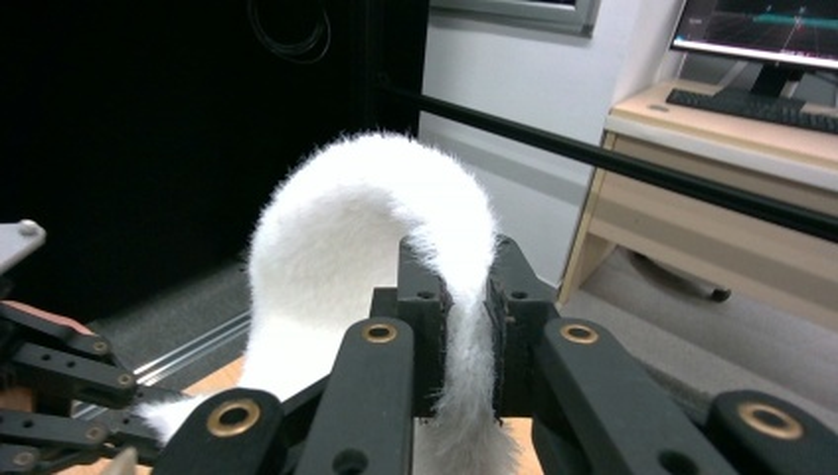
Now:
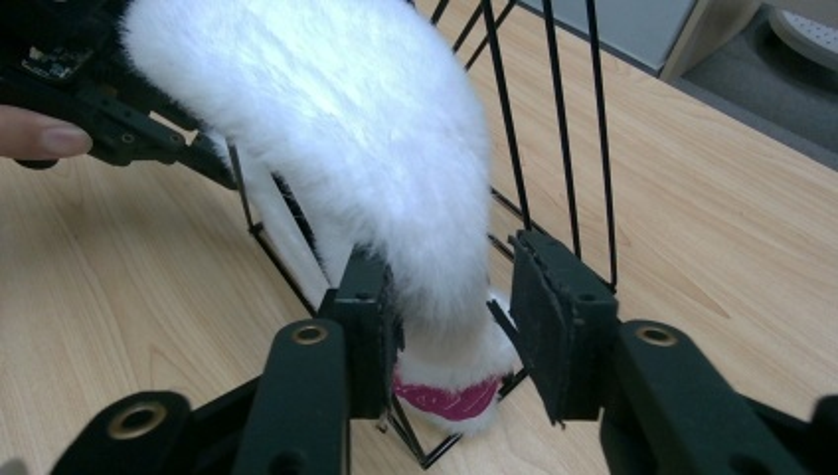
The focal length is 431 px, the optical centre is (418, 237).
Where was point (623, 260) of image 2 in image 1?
out of view
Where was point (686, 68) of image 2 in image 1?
[581, 281]
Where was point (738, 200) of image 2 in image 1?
out of view
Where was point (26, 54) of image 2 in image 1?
out of view
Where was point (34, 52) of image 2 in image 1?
out of view
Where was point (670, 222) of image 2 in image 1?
out of view
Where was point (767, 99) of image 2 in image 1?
[648, 305]
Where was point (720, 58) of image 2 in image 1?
[605, 269]
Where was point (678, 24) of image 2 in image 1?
[566, 255]
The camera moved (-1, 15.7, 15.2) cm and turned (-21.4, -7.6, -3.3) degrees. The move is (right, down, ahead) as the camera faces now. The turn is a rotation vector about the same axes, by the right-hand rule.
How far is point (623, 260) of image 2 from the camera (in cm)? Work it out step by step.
Match in image 1: out of view, so can't triangulate
Estimated depth: about 28.9 cm
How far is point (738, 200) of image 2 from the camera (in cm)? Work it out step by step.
Match in image 1: out of view, so can't triangulate
Estimated depth: about 32.2 cm
